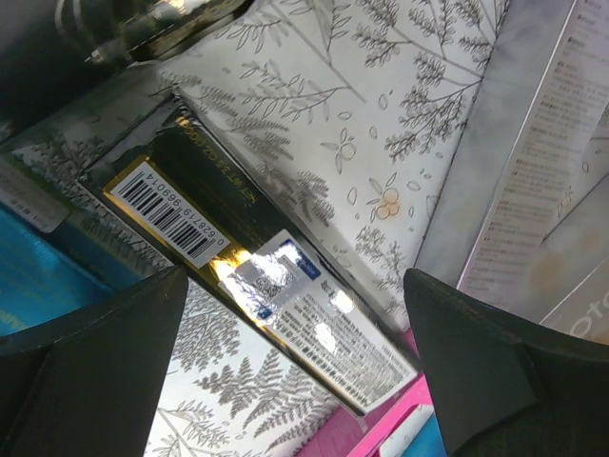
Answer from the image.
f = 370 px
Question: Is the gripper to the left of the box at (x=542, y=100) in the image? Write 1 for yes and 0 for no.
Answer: 1

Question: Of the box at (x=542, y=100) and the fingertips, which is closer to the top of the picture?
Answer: the box at (x=542, y=100)

